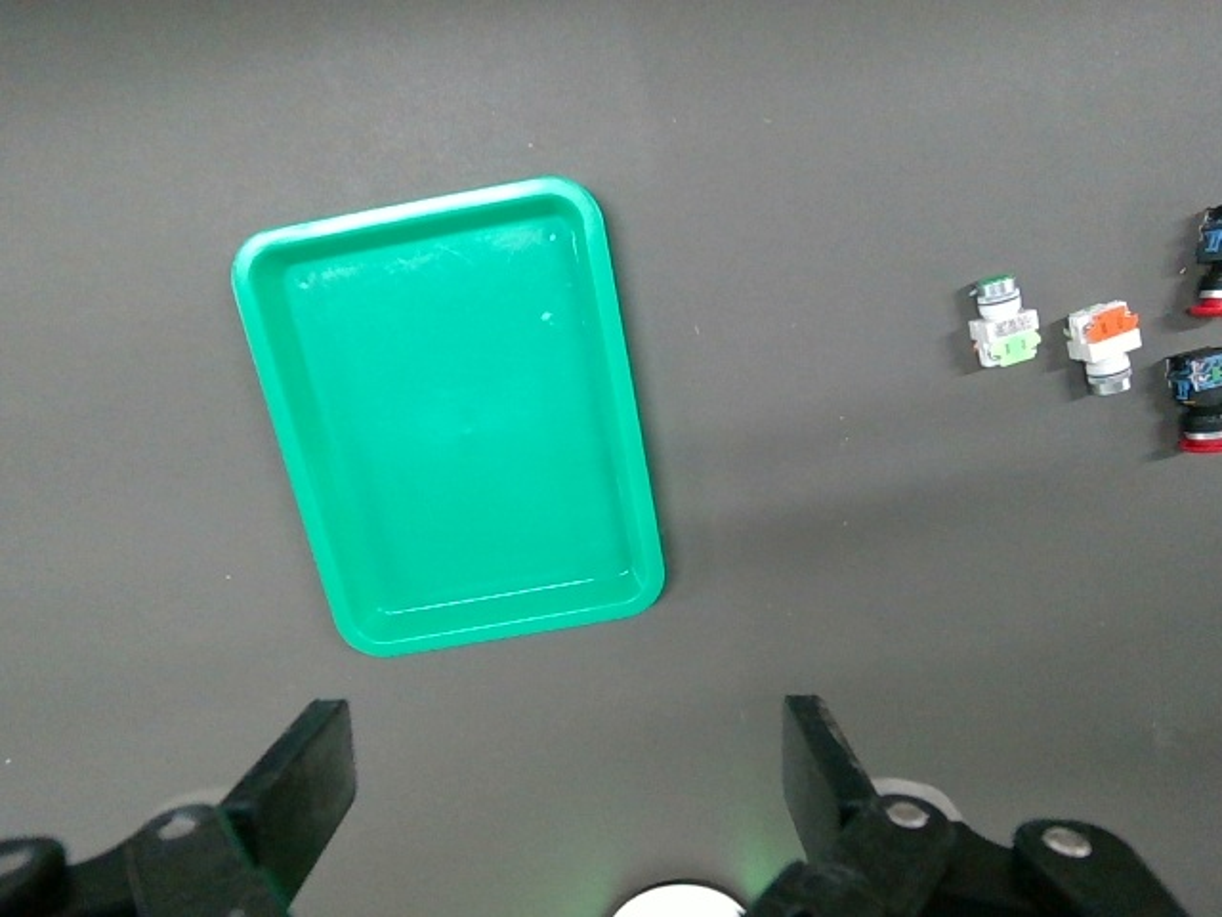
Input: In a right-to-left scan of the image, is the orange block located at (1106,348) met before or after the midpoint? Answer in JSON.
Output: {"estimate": "before"}
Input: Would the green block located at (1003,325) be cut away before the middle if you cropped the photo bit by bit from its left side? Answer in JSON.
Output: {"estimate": "no"}
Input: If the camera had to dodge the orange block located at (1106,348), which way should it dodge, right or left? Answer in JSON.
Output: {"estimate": "left"}
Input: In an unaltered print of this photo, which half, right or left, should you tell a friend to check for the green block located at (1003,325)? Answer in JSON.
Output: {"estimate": "right"}
